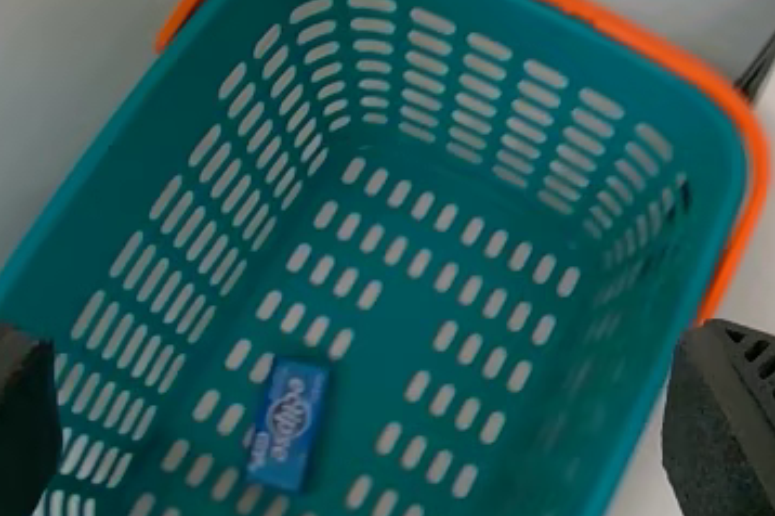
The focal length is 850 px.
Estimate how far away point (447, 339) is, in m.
0.550
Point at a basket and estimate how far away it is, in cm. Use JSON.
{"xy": [399, 165], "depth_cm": 58.4}
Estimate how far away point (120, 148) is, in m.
0.369
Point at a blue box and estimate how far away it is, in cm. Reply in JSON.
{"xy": [293, 404], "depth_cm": 51.0}
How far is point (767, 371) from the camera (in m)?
0.103
